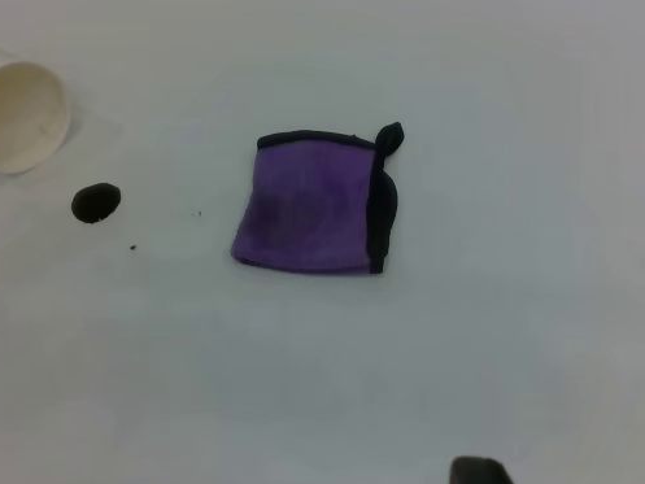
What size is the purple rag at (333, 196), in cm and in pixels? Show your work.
Real span ≈ 10.9 cm
Edge pixels: (253, 189), (396, 202)
Apparent span = √((396 − 253)² + (202 − 189)²) = 144 px
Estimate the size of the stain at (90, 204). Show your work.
Real span ≈ 3.8 cm
Edge pixels: (72, 211), (120, 195)
Apparent span = √((120 − 72)² + (211 − 195)²) = 51 px
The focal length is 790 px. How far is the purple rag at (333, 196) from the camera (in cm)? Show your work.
Distance from the camera = focal length × real span ÷ apparent span = 790 × 10.9 ÷ 144 = 59.8 cm
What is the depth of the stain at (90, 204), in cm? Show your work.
Distance from the camera = focal length × real span ÷ apparent span = 790 × 3.8 ÷ 51 = 58.9 cm
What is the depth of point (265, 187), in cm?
59.9
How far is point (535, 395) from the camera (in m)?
0.51
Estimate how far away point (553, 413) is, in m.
0.51
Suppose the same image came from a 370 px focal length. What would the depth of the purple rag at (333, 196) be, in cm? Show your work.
Distance from the camera = focal length × real span ÷ apparent span = 370 × 10.9 ÷ 144 = 28.0 cm
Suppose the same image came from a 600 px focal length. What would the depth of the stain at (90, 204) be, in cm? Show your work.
Distance from the camera = focal length × real span ÷ apparent span = 600 × 3.8 ÷ 51 = 44.7 cm
